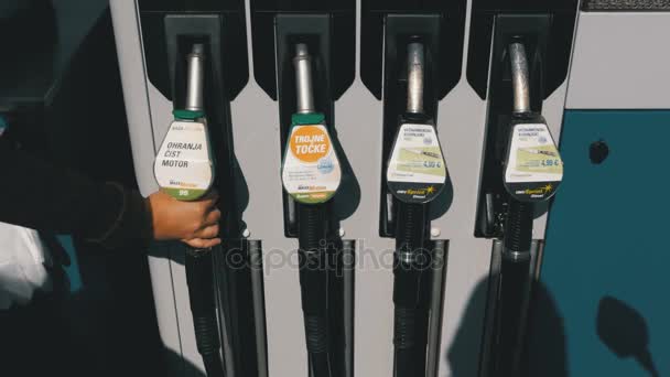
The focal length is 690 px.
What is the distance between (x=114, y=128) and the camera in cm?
137

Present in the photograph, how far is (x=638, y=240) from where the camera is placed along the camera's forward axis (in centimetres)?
113

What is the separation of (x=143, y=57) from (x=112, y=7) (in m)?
0.08

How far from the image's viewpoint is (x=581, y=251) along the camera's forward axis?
1.14 meters

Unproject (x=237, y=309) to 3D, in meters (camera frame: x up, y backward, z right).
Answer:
(-0.21, -1.22, -0.17)

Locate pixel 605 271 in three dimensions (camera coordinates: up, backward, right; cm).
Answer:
(-14, -115, 45)

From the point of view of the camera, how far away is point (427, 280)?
120 centimetres

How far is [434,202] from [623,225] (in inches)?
12.1

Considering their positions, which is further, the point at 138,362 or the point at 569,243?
the point at 138,362

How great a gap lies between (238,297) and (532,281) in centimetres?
51

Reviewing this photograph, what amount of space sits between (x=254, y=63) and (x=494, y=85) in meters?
0.35

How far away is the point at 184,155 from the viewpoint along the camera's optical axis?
37.1 inches

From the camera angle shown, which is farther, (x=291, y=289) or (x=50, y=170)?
(x=291, y=289)

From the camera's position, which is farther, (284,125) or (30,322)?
(30,322)

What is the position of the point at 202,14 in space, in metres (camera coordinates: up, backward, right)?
(0.24, -0.97, -0.19)

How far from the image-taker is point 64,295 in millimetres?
1227

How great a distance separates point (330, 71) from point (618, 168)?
47 centimetres

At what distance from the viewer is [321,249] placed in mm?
1042

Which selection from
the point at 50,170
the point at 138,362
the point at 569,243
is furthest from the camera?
the point at 138,362

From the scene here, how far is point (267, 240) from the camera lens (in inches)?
44.8

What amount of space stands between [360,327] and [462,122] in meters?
0.42

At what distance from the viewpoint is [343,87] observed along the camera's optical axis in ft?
3.34

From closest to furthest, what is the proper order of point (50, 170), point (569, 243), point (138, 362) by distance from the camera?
point (50, 170) < point (569, 243) < point (138, 362)
